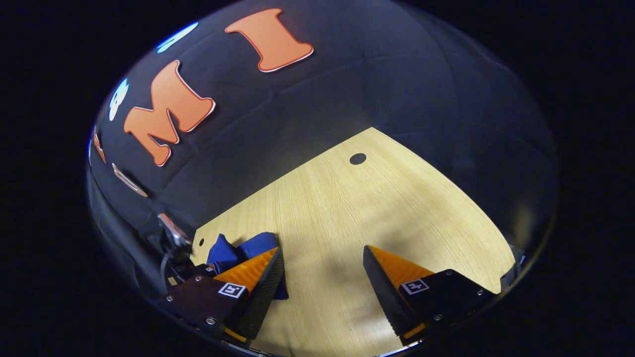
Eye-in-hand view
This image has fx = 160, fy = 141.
The distance between the lens and point 382,69 is 0.370 meters.
The distance between the lens and point 242,128 is 0.429 meters.
The distance between the lens and point 340,162 is 0.506 meters.
The distance between the lens and point 433,89 is 0.296 meters.
The distance between the lens and point 294,75 is 0.348 meters.
The distance between the lens and point 441,227 is 0.218 meters.
